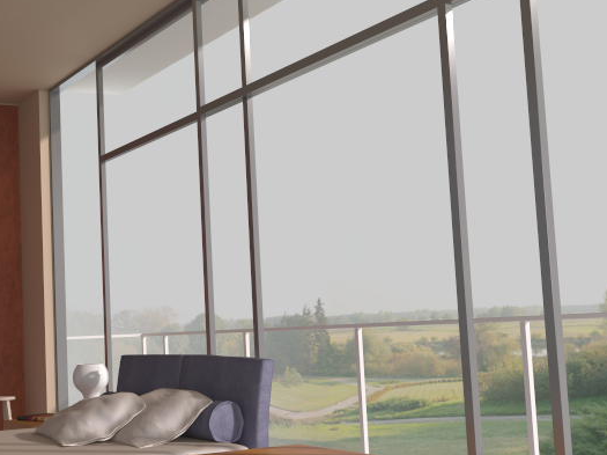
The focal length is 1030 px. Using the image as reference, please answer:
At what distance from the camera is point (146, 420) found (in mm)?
4754

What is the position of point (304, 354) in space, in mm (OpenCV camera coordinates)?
(16, 3072, 24905)

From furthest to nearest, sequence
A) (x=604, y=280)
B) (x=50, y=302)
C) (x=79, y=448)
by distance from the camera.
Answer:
1. (x=604, y=280)
2. (x=50, y=302)
3. (x=79, y=448)

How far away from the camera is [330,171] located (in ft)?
82.8

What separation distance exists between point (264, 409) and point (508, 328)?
2040 cm

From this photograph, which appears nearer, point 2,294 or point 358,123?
point 2,294

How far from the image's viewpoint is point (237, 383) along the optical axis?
485cm

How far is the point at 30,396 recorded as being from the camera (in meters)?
8.53

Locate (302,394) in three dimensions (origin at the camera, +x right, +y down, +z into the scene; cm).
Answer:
(-4, 401, 2482)

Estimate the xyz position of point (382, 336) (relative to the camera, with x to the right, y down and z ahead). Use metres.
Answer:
(1.85, 2.59, 24.73)

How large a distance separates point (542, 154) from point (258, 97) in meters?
22.0

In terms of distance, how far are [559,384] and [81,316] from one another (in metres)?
22.8

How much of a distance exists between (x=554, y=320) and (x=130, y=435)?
6.61ft

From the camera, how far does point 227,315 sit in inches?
992

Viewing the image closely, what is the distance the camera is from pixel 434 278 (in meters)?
24.7

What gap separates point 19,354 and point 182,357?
3.75m

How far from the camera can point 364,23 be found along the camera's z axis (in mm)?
25471

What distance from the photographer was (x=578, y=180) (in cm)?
2455

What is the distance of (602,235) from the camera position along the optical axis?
24.4 metres

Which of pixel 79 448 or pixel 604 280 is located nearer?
pixel 79 448

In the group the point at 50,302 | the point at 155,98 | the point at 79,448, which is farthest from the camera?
the point at 155,98

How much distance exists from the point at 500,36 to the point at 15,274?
60.7ft

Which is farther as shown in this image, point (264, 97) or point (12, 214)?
point (264, 97)
